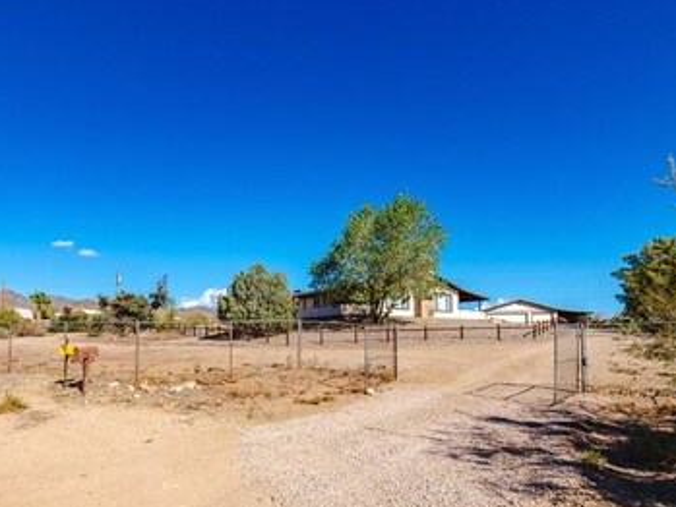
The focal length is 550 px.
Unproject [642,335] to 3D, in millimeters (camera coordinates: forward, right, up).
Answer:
(7410, 3990, -1133)

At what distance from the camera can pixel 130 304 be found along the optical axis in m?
53.7

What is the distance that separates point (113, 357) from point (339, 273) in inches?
981

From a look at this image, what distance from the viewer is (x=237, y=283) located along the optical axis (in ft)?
146

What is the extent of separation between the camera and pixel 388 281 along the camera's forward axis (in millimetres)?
45138

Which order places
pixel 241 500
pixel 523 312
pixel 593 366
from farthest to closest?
pixel 523 312, pixel 593 366, pixel 241 500

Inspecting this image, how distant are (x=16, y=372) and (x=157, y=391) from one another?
23.1 feet

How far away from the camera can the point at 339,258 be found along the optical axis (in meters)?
46.1

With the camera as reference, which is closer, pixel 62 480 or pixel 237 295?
pixel 62 480

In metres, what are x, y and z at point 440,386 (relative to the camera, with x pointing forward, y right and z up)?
(14.15, 2.65, -3.53)

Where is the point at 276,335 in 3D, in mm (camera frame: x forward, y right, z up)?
(39908, -4697, -6277)

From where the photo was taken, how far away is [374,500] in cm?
581

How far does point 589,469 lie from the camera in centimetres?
676

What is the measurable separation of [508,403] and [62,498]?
884 centimetres

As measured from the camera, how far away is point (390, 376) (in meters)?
15.5

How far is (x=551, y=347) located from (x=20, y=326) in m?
49.3

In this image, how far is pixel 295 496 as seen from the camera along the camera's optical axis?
5.97m

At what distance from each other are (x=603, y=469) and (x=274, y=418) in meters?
5.70

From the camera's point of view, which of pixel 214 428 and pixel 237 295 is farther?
pixel 237 295

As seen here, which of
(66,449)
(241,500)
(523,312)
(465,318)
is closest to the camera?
(241,500)

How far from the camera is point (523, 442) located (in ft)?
27.0

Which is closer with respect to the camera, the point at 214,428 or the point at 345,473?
the point at 345,473

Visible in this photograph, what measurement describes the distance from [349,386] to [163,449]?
696cm
